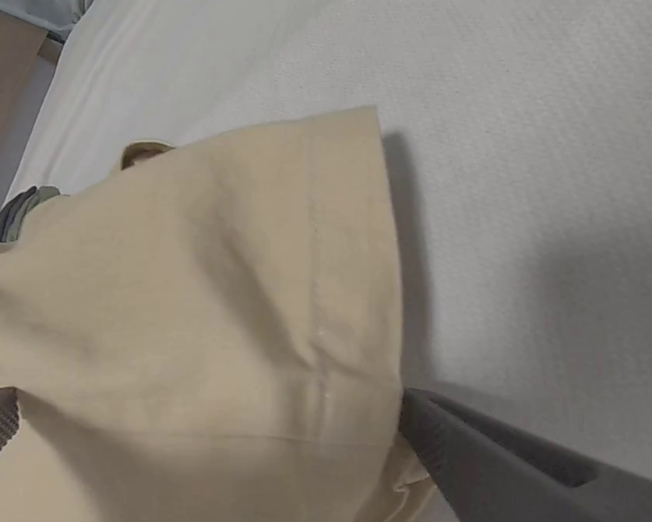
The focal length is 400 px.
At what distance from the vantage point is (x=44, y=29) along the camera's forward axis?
97.1 centimetres

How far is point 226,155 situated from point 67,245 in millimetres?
58

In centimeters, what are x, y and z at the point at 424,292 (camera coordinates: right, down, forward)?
(2.8, 0.9, 12.0)

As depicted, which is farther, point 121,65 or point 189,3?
point 121,65

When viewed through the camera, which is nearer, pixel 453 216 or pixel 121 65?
pixel 453 216

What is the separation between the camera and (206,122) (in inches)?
8.89

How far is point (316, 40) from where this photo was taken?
177 mm

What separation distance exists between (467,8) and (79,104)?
0.605 m

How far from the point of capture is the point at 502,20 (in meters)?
0.117

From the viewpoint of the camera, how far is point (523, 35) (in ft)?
0.367

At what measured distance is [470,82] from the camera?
12.3cm

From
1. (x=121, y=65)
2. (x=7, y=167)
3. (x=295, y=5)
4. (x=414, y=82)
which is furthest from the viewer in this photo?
(x=7, y=167)

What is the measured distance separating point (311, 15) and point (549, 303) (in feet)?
0.558

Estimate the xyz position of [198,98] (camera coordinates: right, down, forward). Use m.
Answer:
(-0.082, -0.108, 0.244)

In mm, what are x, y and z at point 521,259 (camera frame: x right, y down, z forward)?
(50, 1, 104)

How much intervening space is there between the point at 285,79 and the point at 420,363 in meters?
0.143

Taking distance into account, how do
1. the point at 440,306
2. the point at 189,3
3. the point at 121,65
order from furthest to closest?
the point at 121,65, the point at 189,3, the point at 440,306

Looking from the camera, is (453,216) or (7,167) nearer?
(453,216)

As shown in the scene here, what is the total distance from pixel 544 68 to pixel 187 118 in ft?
0.698

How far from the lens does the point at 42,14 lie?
932 mm

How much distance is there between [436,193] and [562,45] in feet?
0.188

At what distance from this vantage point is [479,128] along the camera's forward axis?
0.118 meters

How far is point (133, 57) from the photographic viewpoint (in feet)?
1.279
